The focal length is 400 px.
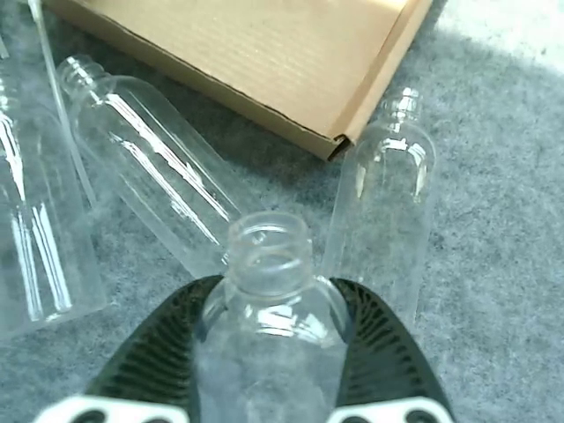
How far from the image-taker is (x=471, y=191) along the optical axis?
7.83 inches

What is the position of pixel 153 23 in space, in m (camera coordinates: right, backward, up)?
(-0.067, -0.193, 0.091)

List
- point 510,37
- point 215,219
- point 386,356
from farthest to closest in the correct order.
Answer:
point 510,37 > point 215,219 > point 386,356

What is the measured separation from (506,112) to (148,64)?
179 mm

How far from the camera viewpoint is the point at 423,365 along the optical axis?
3.43 inches

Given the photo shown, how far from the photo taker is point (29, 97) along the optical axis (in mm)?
187

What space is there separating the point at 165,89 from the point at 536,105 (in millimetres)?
188

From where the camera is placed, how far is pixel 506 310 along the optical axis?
0.639 ft

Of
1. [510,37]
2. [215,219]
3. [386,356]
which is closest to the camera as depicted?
[386,356]

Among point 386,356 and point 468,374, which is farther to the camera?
point 468,374

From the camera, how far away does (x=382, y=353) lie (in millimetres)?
91

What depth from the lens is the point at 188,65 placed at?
15.6 cm

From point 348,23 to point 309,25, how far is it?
0.02 metres

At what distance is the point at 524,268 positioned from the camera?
19.7 centimetres

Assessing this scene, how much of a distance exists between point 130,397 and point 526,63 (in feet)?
0.76

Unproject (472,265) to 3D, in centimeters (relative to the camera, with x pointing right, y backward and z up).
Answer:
(8.9, -19.6, -2.6)

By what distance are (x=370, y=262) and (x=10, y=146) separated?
0.582 feet

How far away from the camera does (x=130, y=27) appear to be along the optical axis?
19.2cm

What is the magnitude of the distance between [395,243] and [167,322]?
0.13 m

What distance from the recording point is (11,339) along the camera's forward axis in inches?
6.97

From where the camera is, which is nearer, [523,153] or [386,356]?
[386,356]

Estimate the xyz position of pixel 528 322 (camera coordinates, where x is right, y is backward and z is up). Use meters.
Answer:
(0.116, -0.195, -0.054)
